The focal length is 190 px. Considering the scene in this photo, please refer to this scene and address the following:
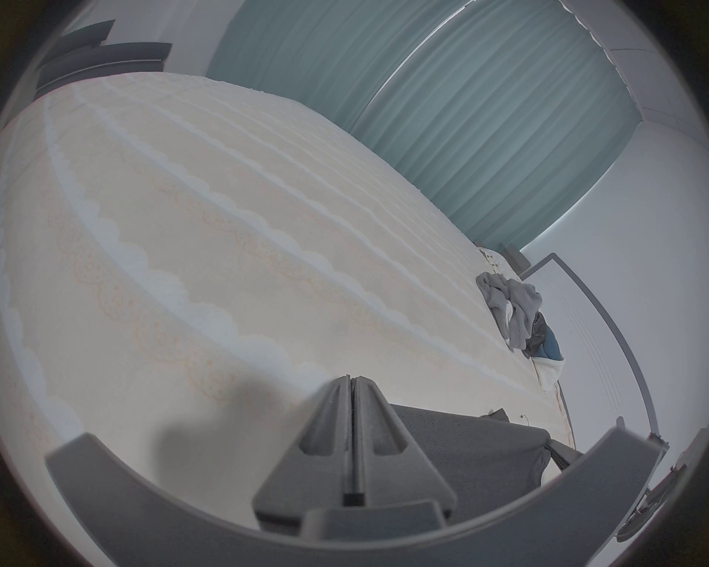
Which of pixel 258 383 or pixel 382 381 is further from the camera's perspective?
pixel 382 381

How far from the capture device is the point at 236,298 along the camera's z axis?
0.089 metres

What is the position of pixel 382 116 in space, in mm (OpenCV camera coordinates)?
(190, -1140, 1033)

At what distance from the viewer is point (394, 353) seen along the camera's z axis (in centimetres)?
13.3

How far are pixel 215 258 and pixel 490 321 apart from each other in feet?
1.468

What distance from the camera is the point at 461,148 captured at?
1.044 meters

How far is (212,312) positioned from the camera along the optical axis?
7.8 cm

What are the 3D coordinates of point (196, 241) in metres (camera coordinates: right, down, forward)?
(-0.091, -0.025, 0.090)

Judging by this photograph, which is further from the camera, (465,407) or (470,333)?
(470,333)

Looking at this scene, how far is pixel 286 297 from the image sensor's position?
0.354 feet

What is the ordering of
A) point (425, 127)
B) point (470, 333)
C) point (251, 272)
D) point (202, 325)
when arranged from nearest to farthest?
point (202, 325) → point (251, 272) → point (470, 333) → point (425, 127)

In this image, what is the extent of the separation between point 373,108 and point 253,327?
153.3 centimetres

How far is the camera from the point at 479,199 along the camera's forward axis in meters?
1.232

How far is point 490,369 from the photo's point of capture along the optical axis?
8.57 inches

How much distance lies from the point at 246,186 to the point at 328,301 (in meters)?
0.123

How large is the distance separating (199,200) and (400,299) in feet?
0.599

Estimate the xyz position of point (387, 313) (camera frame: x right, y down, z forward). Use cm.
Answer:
(2.7, 2.4, 15.5)

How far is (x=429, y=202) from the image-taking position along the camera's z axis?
0.929 m

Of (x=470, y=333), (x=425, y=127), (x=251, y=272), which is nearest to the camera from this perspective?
(x=251, y=272)

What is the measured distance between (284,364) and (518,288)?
555mm

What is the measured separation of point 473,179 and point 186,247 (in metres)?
1.620

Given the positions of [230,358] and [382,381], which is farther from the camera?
[382,381]

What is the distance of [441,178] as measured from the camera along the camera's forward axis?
3.987ft
